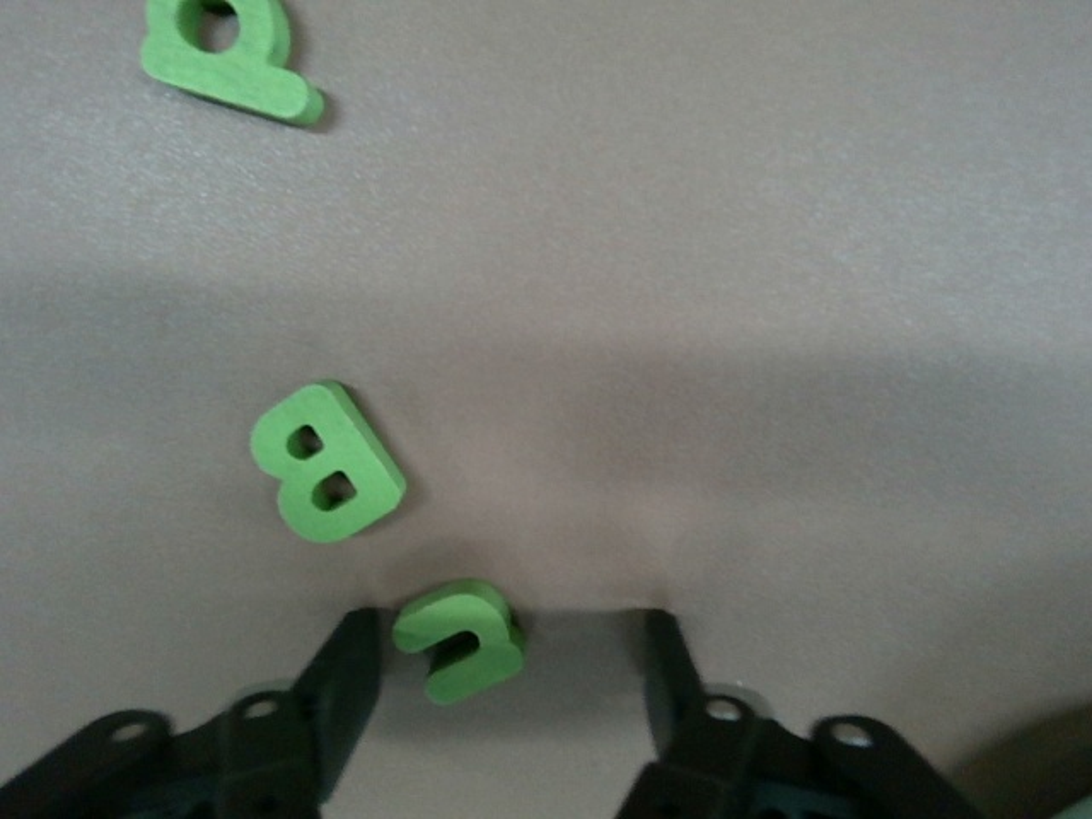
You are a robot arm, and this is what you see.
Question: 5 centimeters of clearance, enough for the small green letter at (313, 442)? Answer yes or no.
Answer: Yes.

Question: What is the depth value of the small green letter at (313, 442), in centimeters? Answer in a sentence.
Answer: Looking through the camera, the small green letter at (313, 442) is about 14.3 centimeters away.

